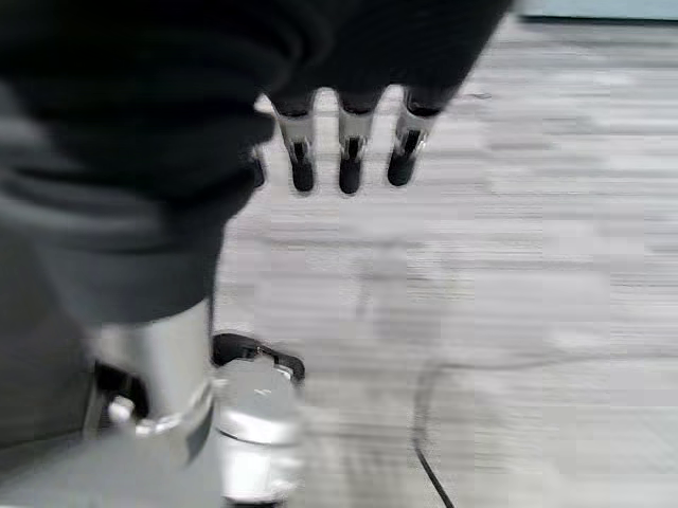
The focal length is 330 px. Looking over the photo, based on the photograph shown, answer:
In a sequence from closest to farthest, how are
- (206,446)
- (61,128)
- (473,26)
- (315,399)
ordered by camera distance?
(61,128)
(473,26)
(206,446)
(315,399)

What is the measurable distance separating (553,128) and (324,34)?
81.9cm

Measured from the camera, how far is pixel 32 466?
0.213 m

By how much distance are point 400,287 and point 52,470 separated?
1.724ft

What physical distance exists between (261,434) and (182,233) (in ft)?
0.817

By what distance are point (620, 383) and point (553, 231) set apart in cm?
27.9

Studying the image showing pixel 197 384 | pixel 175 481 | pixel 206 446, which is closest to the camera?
pixel 197 384

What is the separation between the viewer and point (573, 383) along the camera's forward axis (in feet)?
1.820

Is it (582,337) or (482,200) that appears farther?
(482,200)

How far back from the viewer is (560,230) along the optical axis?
63.0 cm

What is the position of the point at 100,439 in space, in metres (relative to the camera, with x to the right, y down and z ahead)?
(-0.138, 0.105, 0.207)

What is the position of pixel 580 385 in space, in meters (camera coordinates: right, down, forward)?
(0.423, 0.192, 0.553)

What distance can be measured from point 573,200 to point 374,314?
446 mm

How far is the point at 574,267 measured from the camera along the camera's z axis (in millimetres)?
609

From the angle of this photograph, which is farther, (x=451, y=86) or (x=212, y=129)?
(x=451, y=86)

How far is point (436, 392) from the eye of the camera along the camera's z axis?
1.850 feet

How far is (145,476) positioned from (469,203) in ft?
2.133

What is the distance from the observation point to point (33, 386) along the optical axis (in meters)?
0.270

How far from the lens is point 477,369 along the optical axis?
0.570 m

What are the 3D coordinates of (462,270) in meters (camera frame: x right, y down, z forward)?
(0.257, 0.001, 0.619)

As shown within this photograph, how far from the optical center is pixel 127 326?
3.61 inches

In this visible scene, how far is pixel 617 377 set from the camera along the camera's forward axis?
0.552 m
